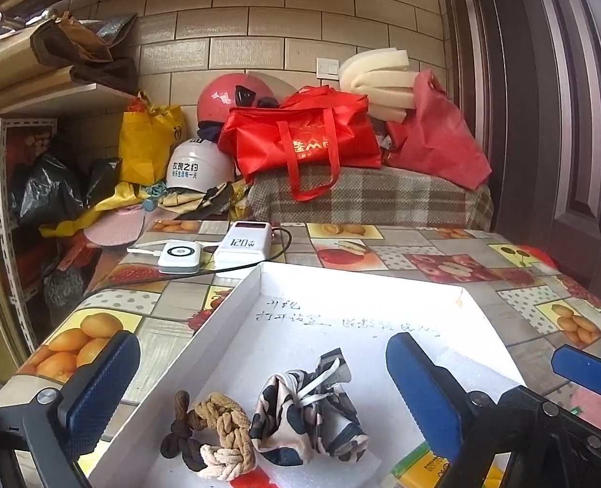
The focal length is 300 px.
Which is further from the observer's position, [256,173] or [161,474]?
[256,173]

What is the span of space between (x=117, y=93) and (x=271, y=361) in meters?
0.806

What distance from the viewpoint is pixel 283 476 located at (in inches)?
4.73

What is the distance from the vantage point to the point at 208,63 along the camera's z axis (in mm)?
904

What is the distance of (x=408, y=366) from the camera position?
3.62 inches

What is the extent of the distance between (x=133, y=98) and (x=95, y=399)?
0.899 metres

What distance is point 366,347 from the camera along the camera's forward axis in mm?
265

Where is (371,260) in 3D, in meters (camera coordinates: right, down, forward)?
(0.119, 0.026, 0.486)

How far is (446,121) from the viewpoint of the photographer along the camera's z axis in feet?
2.413

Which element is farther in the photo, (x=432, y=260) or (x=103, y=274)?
(x=103, y=274)

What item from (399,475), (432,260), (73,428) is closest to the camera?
(73,428)

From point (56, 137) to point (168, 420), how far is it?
1.050 metres

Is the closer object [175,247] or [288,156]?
[175,247]

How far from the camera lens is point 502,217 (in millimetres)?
803

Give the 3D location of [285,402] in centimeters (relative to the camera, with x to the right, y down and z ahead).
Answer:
(-0.6, 7.8, 13.1)

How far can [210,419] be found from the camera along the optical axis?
0.451 feet

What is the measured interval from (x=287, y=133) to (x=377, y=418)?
66.0 cm

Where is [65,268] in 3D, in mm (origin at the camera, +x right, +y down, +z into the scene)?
(-683, 67, 667)

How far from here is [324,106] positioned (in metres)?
0.716

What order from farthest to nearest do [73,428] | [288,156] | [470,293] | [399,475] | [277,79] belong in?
1. [277,79]
2. [288,156]
3. [470,293]
4. [399,475]
5. [73,428]

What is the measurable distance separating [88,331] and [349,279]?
28.1cm

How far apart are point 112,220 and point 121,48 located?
69.7 cm

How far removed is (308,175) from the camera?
2.390 feet
